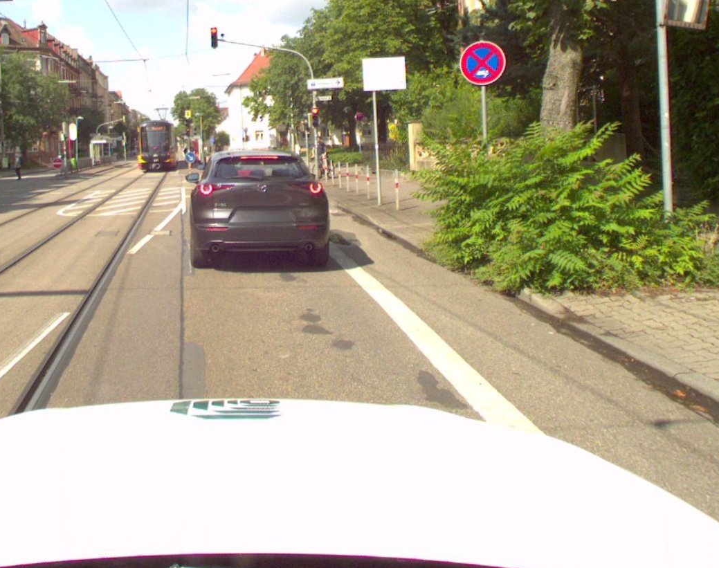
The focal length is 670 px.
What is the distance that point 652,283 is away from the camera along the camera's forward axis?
7374 mm

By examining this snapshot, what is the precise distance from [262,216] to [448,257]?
2605 millimetres

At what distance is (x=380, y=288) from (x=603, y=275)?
2169 millimetres

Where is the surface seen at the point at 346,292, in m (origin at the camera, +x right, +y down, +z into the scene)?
(-0.21, 0.06, 7.40)

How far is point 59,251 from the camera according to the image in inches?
384

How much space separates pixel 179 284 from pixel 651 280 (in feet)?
16.0

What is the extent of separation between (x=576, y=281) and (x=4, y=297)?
230 inches

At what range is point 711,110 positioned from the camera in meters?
10.3

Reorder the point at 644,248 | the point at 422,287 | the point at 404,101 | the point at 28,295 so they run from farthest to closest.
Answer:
1. the point at 404,101
2. the point at 422,287
3. the point at 644,248
4. the point at 28,295

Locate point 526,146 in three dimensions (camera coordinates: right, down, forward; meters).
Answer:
(1.77, -1.55, 7.88)

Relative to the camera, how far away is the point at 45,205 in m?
18.6

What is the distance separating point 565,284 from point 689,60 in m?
4.98

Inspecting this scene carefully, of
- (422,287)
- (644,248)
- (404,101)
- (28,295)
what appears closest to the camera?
(28,295)

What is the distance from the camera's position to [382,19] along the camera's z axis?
32171mm

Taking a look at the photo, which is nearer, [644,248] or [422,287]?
[644,248]

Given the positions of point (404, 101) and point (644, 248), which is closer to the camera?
point (644, 248)

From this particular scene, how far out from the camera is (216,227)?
26.4 feet

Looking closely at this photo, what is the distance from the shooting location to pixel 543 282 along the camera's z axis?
737 centimetres

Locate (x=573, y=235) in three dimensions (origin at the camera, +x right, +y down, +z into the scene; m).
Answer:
(2.05, -0.54, 7.43)

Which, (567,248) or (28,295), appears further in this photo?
(567,248)

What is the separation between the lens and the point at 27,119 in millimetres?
58240

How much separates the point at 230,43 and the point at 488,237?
2100 centimetres

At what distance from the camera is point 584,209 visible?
791cm
